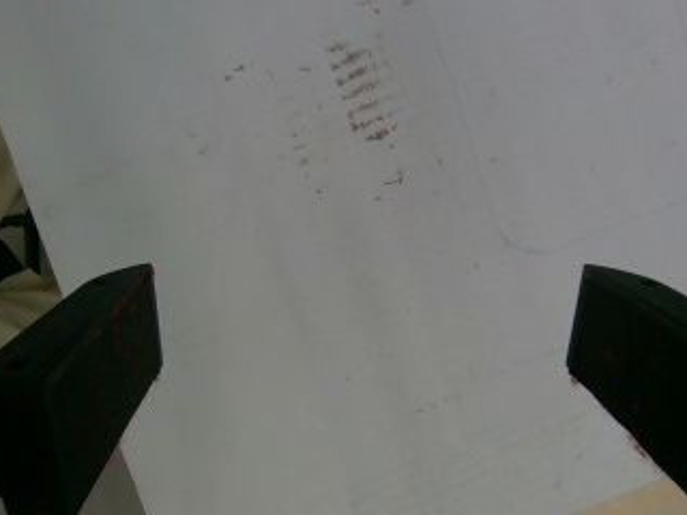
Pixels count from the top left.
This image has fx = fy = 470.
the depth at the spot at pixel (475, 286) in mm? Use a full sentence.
The camera depth at the spot at pixel (475, 286) is 344mm.

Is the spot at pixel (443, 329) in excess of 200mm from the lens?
yes

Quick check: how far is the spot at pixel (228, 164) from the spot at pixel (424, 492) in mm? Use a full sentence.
In the real scene, the spot at pixel (228, 164) and the spot at pixel (424, 492) are separated by 275mm, point to point.

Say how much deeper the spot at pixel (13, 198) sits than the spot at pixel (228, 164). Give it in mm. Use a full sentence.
Along the viewing axis, the spot at pixel (13, 198) lies beyond the spot at pixel (228, 164) by 136mm.

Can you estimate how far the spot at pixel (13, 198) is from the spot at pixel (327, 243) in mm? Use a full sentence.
The actual distance between the spot at pixel (327, 243) and the spot at pixel (13, 198) is close to 353mm.

